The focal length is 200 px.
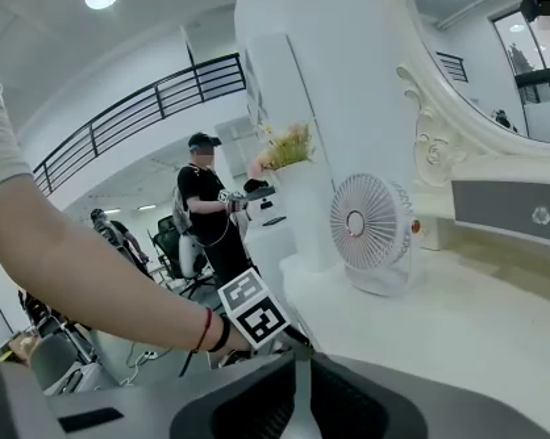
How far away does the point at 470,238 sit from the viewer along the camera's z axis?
288 millimetres

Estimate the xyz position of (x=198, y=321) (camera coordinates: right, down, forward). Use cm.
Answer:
(-10.2, 12.6, 22.7)

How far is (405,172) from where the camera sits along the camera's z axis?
0.496 metres

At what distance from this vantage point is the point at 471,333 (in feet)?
0.435

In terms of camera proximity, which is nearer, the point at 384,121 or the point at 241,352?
the point at 241,352

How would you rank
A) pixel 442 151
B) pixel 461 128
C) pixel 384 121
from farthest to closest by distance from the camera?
pixel 384 121 > pixel 442 151 > pixel 461 128

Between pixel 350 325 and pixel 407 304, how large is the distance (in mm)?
89

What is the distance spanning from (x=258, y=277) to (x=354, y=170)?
745mm

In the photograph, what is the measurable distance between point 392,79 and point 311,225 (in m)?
0.450

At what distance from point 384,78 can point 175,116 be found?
3.599 meters

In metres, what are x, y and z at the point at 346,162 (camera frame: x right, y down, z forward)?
(0.327, -0.275, 0.891)

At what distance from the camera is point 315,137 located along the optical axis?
1.123 m

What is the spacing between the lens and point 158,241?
7.741ft

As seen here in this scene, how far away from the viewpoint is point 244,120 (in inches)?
131.92

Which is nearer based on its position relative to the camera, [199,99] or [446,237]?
[446,237]

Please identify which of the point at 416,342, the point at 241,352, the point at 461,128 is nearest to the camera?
the point at 416,342

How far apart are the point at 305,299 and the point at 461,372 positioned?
0.267 m

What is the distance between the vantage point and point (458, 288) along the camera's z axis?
0.204 metres

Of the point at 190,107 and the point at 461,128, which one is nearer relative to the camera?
the point at 461,128

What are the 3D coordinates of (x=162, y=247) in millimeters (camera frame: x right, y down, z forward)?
(-1427, 316, 2365)

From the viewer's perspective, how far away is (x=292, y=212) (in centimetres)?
42.9

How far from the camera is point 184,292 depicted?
265.0 centimetres

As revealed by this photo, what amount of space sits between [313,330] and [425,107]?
1.691 ft
